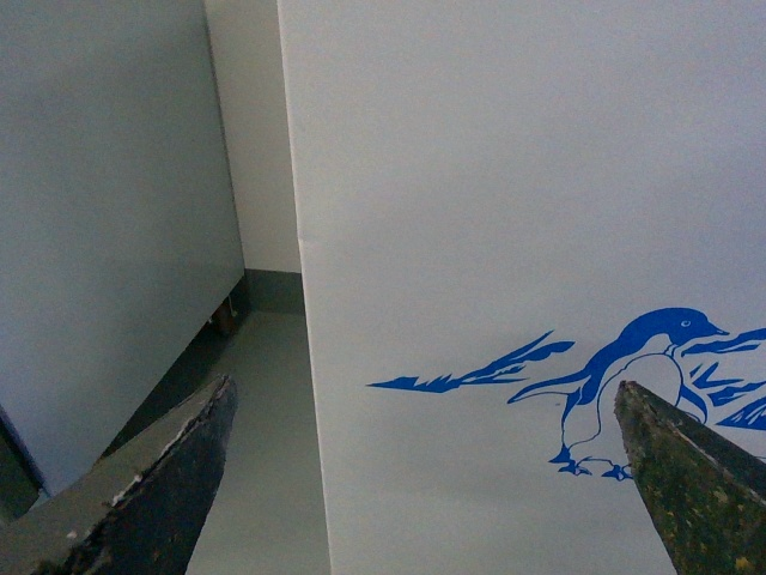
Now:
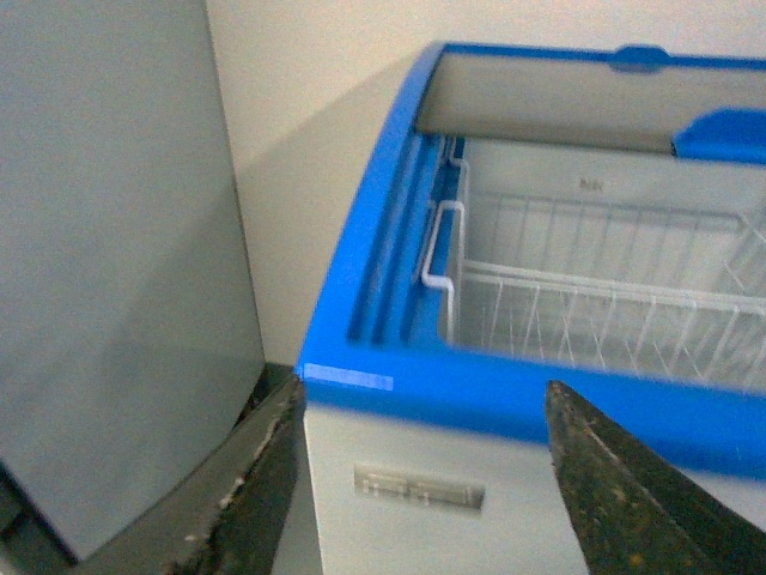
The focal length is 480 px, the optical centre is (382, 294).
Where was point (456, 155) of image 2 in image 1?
hidden
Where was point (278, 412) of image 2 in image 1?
on the gripper
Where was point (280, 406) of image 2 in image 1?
on the gripper
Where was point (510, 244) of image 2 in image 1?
hidden
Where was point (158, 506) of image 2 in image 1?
on the gripper
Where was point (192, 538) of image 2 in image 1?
on the gripper
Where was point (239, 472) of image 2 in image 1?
on the gripper
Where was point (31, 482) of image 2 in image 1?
[32, 440]
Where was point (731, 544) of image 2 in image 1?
on the gripper
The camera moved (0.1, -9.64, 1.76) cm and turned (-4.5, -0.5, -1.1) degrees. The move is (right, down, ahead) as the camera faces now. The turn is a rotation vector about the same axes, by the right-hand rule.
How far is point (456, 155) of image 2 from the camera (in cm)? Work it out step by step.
In image 1: hidden, so can't triangulate
Depth by eye ≈ 52.5 cm
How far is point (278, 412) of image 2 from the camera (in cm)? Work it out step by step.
In image 1: it moves with the camera, so can't triangulate
Depth by eye ≈ 8.5 cm
